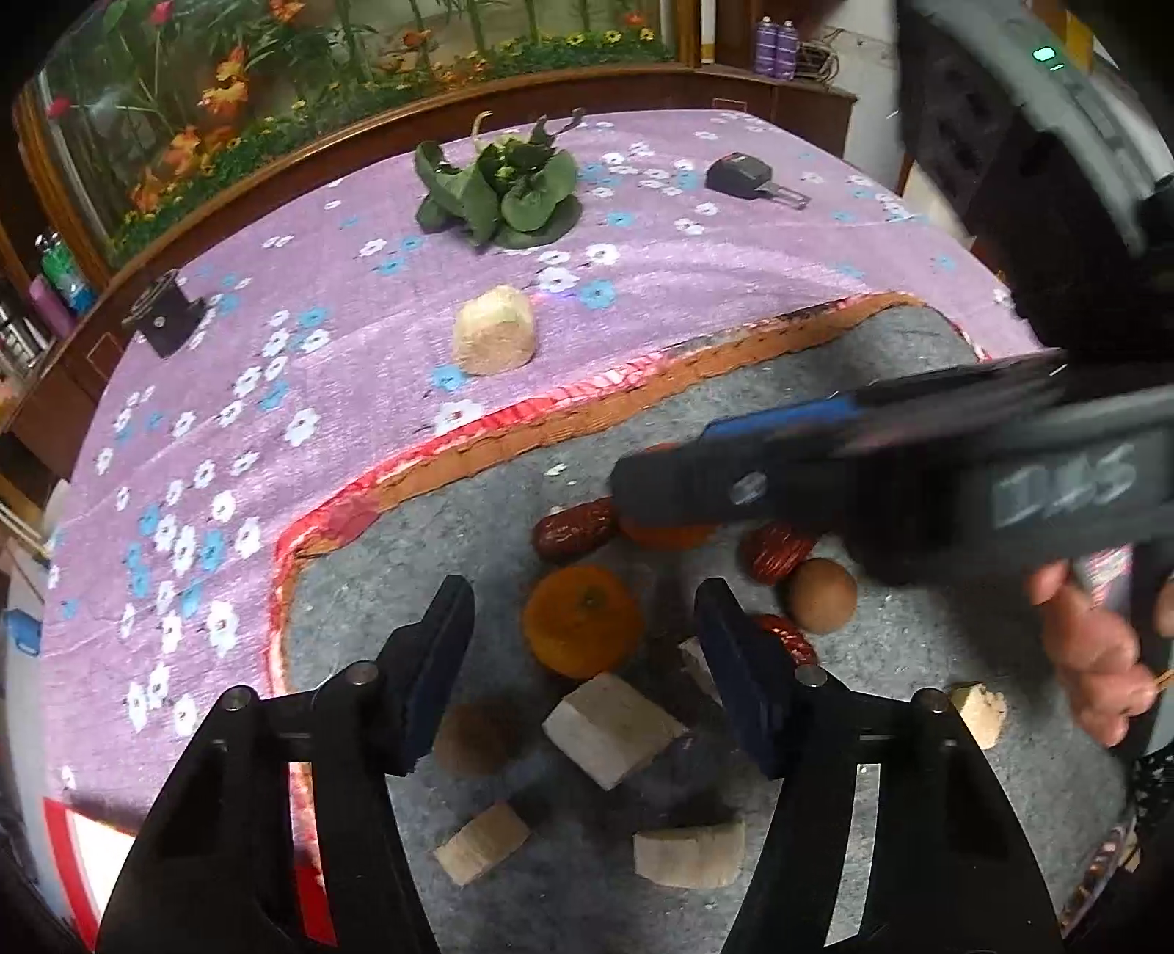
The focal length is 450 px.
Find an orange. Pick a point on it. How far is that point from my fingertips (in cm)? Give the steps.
Where the fingertips would meet: pixel (579, 597), depth: about 13.1 cm
Orange: pixel (580, 617), depth: about 11.9 cm
Forward = object depth - fingertip depth = 11.9 - 13.1 = -1.2 cm
Right of the fingertips: about 0.0 cm
Down from the fingertips: about 0.3 cm
Total distance = sqrt(forward^2 + right^2 + down^2) = sqrt((-1.2)^2 + 0.0^2 + 0.3^2) = 1.2 cm
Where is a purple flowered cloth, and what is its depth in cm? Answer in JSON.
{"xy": [315, 369], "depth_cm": 22.9}
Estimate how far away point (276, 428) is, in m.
0.208
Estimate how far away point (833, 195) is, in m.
0.318
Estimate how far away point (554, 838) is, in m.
0.106
